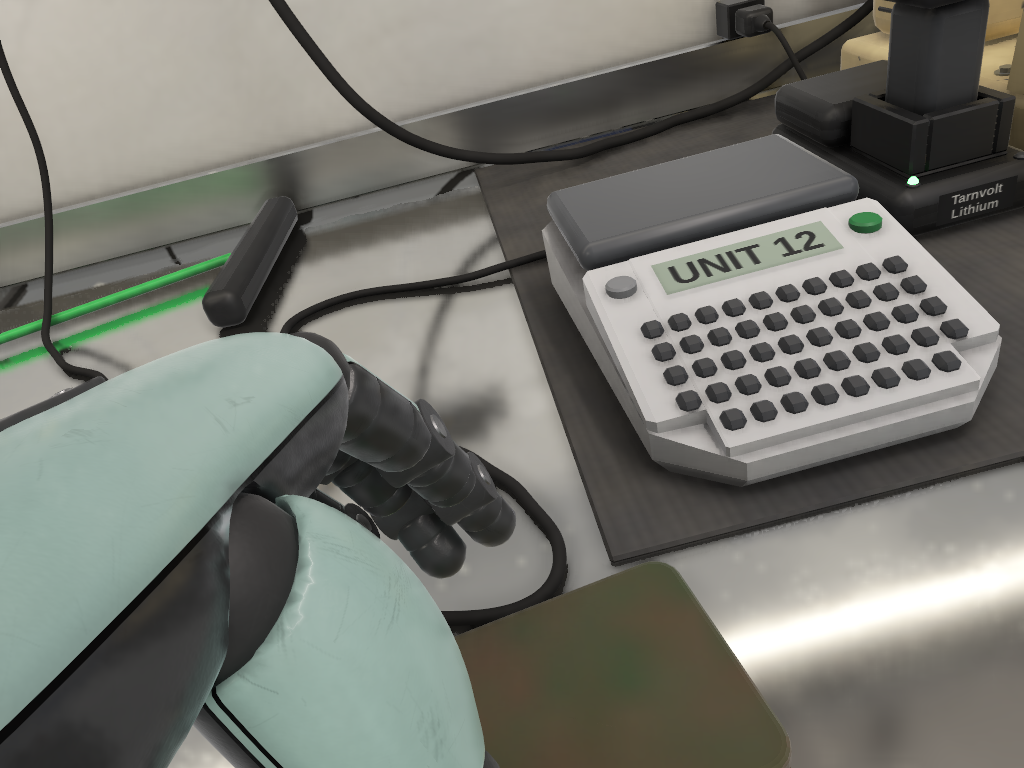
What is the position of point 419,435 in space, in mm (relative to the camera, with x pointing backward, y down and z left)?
(-169, 11, 20)

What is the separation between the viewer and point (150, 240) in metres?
0.615

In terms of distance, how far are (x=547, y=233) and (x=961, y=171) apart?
8.08 inches

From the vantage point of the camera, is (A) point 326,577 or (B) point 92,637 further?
(A) point 326,577

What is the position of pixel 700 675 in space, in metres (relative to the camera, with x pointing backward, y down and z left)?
(-0.181, 0.069, -0.045)

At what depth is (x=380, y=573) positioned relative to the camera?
92 millimetres

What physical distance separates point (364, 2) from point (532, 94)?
0.463 ft

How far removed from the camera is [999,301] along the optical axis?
32.7cm

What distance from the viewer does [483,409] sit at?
34.4 cm

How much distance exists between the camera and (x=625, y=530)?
26.3cm

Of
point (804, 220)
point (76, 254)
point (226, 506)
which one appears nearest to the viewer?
point (226, 506)

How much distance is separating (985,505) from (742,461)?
7.6 cm

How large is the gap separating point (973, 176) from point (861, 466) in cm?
19.7

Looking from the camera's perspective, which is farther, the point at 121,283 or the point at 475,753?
the point at 121,283

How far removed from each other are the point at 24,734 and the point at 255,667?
2.8cm

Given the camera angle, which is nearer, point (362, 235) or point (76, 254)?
point (362, 235)

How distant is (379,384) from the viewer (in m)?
0.155

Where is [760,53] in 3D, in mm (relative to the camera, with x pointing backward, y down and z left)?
(-618, -266, -200)

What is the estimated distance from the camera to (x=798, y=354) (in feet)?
0.913

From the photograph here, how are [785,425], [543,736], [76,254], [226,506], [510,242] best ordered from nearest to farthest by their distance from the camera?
[226,506] < [543,736] < [785,425] < [510,242] < [76,254]

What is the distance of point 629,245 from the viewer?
330mm

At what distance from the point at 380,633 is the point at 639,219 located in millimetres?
282

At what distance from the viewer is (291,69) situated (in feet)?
1.888
